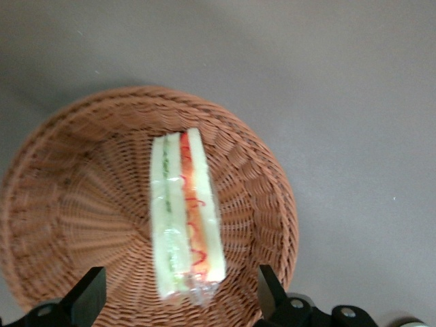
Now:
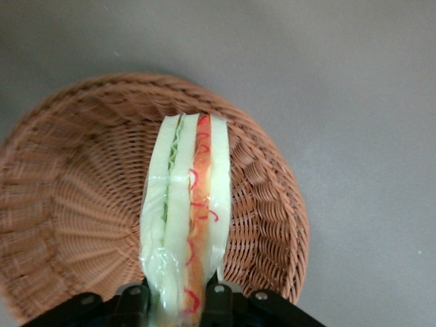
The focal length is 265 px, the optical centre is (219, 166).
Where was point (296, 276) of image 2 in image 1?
[292, 238]
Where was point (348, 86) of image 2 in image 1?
[304, 66]
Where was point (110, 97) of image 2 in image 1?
[97, 114]
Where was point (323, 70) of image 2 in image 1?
[280, 56]
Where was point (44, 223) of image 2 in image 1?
[55, 243]
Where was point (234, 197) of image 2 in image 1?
[223, 182]
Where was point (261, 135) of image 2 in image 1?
[237, 121]
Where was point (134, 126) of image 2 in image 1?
[122, 137]
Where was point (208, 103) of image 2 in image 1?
[184, 102]
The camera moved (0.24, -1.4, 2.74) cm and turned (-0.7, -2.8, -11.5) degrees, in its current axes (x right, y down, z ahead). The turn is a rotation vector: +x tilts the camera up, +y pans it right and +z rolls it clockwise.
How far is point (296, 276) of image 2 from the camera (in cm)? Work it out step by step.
Same point in image 1: (292, 238)
Lens distortion: small
With the camera's turn undone = (292, 238) rotated by (0.7, 2.8, 11.5) degrees = (290, 250)
Disparity in y = 250 − 276 = -26 px
Pixels from centre = 250 − 166 = 84 px
Depth = (focal length × move down − pixels from centre × move ahead) ÷ disparity = (265 × (-1.4) − 84 × 2.74) ÷ (-26) = (-371 − 230.16) ÷ (-26) = -601.16 ÷ (-26) = 23.1 cm
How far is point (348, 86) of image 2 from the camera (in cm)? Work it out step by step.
Same point in image 1: (304, 66)
Lens distortion: small
With the camera's turn undone = (304, 66) rotated by (0.7, 2.8, 11.5) degrees = (338, 81)
Disparity in x = 338 − 348 = -10 px
Pixels from centre = 338 − 219 = 119 px
Depth = (focal length × move right − pixels from centre × move ahead) ÷ disparity = (265 × 0.24 − 119 × 2.74) ÷ (-10) = (63.6 − 326.06) ÷ (-10) = -262.46 ÷ (-10) = 26.2 cm
